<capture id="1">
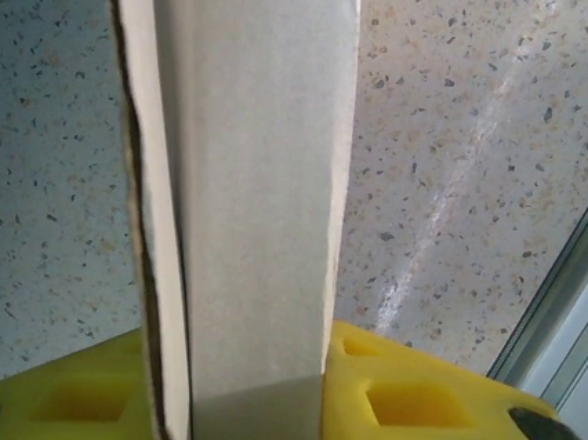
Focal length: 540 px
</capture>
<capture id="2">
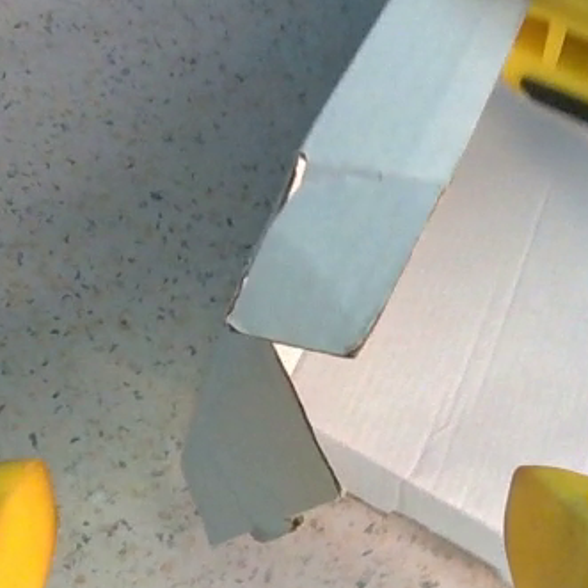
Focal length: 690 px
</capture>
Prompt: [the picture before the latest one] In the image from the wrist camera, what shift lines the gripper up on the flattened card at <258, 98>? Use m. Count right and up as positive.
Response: +0.00, +0.05

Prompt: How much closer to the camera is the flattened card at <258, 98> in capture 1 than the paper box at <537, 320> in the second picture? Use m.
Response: 0.22

